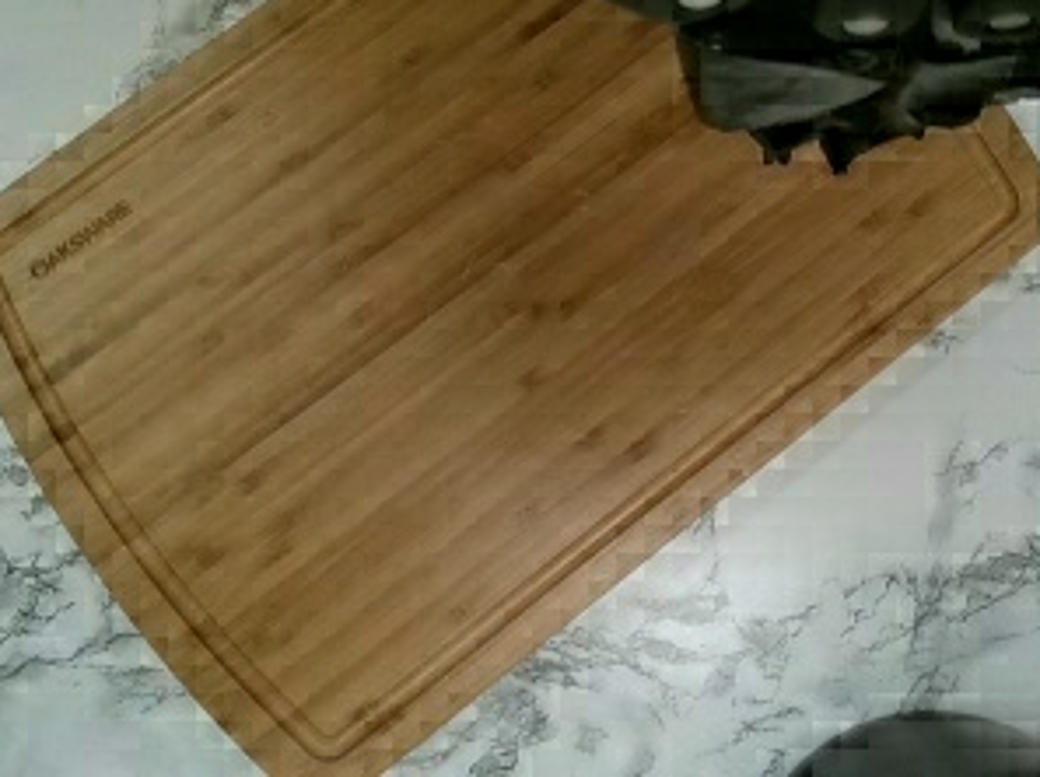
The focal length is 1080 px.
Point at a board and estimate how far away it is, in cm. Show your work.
Location: (439, 341)
Endpoints: (273, 2), (689, 517)
Size in the image = sqrt((689 - 273)^2 + (517 - 2)^2) = 662 px
True size ≈ 29.1 cm
Distance = focal length * true size / size in the image = 1080 * 29.1 / 662 = 47.5 cm
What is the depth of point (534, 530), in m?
0.438
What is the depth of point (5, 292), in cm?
46.2
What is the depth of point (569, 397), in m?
0.447
